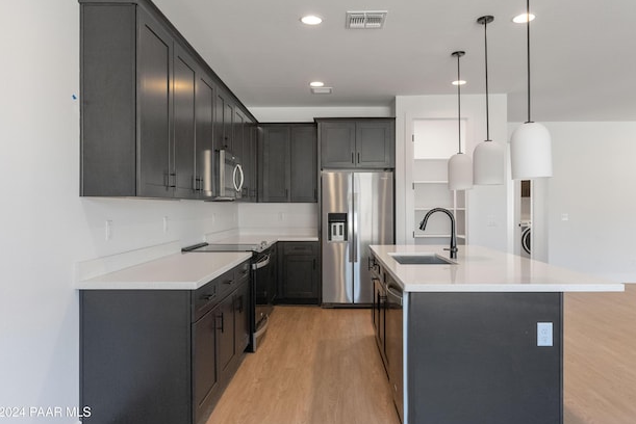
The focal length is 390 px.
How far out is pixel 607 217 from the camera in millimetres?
6507

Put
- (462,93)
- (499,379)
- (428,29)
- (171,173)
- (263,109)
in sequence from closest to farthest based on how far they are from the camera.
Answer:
(499,379)
(171,173)
(428,29)
(462,93)
(263,109)

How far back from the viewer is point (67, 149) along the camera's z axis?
2.05 metres

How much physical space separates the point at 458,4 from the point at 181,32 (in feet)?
6.73

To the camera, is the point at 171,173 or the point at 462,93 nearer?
the point at 171,173

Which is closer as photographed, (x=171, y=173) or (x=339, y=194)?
(x=171, y=173)

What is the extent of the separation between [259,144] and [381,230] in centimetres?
198

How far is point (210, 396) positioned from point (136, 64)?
1.95 m

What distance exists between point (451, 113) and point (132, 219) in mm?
3838

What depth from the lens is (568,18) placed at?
2809mm

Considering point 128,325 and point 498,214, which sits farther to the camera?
point 498,214

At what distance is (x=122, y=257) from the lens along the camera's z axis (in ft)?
8.34

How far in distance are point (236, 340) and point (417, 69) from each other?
301 cm

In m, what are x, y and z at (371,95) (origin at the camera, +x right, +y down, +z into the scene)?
(0.65, -1.43, 4.81)

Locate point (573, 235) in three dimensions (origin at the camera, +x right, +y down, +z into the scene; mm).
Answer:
(4259, 391, 6536)

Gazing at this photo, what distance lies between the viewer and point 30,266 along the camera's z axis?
1804mm

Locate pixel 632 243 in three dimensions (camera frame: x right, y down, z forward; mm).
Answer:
(5228, 528, 6502)

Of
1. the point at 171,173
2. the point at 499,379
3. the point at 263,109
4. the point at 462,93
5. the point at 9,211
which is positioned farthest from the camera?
the point at 263,109

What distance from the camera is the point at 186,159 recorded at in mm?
2796

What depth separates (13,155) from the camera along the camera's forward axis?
171cm

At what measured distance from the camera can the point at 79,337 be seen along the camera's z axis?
2.12 m

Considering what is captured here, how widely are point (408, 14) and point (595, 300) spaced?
4.78m

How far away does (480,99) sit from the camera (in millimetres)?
4821
